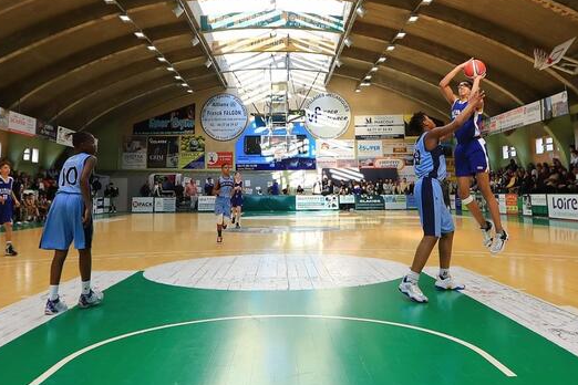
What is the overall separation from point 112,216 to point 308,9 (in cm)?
1399

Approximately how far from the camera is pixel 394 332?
14.2 ft

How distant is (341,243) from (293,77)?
20769 millimetres

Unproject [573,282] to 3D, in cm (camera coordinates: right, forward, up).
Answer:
(335, 658, -102)

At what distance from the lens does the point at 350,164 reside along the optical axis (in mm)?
31994

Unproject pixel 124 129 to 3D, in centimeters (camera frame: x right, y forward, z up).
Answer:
(-1005, 3327, 399)

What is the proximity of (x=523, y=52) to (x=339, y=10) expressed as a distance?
718 cm

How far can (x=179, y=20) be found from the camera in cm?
2160

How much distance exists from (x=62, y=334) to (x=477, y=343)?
310 cm

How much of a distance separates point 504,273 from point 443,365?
4243 millimetres

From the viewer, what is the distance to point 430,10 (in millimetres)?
18652

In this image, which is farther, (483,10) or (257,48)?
(257,48)

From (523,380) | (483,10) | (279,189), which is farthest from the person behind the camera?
(279,189)

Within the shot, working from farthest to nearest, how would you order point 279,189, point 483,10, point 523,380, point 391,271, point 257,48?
1. point 279,189
2. point 257,48
3. point 483,10
4. point 391,271
5. point 523,380

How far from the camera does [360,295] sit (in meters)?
5.82

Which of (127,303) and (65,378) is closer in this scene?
(65,378)

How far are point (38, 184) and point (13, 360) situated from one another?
23057 millimetres

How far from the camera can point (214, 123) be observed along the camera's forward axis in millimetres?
32460

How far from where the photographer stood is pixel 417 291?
18.0 feet

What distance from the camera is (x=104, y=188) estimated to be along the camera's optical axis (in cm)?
3079

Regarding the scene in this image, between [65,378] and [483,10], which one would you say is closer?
[65,378]

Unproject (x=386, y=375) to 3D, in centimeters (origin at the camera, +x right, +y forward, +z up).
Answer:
(58, 337, -104)

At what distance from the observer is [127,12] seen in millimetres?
18301
